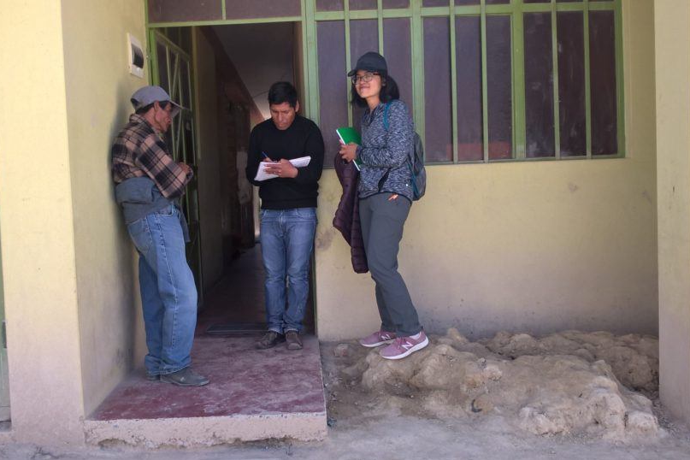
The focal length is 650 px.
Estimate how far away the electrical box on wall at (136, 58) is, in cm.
407.8
